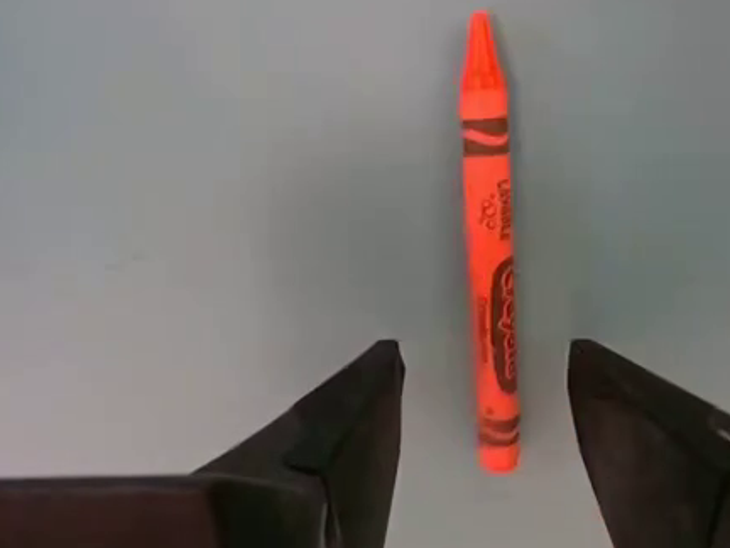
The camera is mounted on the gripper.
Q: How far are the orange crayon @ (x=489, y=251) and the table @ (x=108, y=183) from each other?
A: 7.9cm.
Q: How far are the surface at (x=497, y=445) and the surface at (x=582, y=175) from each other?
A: 5.7cm.
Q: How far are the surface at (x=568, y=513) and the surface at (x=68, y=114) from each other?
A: 13.2cm.
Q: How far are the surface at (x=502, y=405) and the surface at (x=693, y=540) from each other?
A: 5.0cm.
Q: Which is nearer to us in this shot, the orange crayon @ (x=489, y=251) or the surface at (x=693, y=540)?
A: The surface at (x=693, y=540).
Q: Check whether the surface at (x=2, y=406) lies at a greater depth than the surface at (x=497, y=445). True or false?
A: True.
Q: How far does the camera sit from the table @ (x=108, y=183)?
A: 11.9cm.
